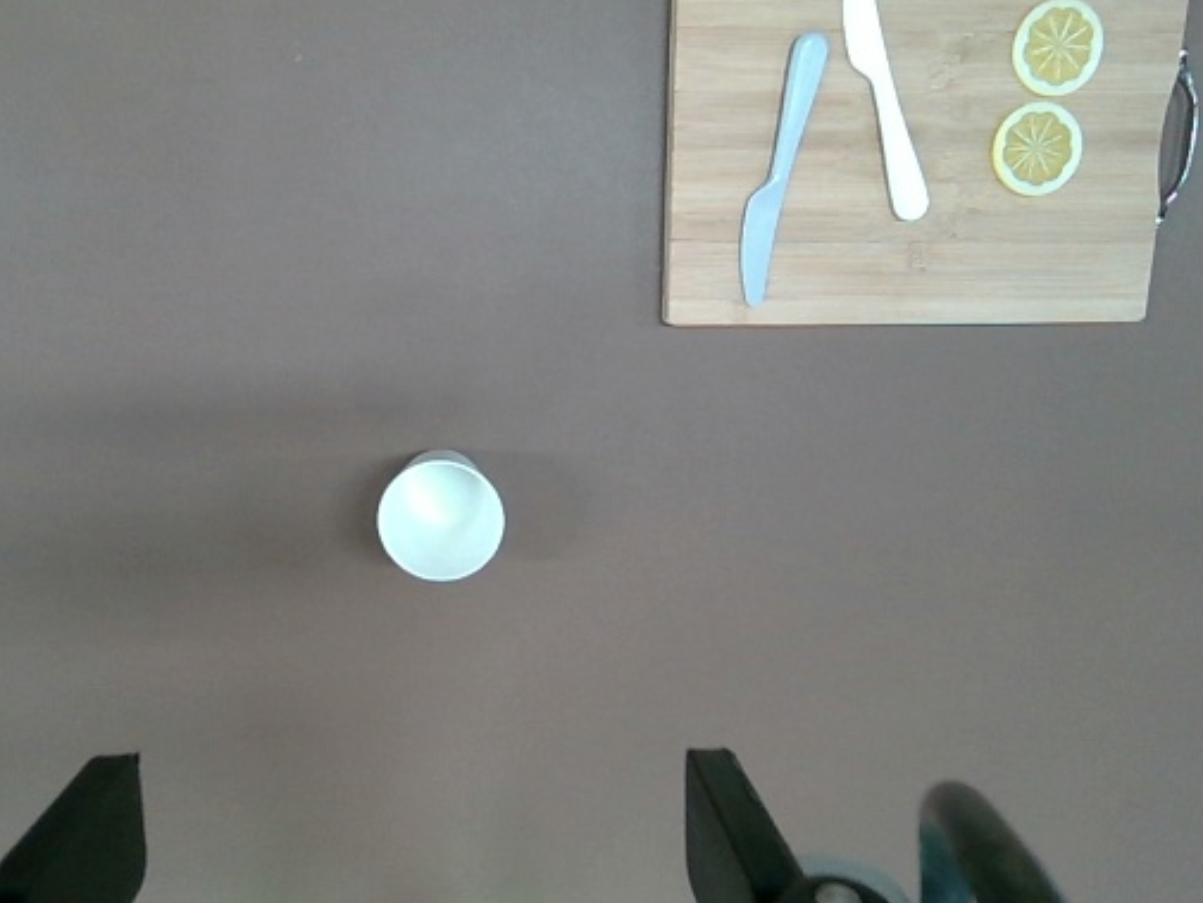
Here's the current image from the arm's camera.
[INFO] depth at the cup at 439,508: 57 centimetres
[INFO] the cup at 439,508 width: 8 centimetres
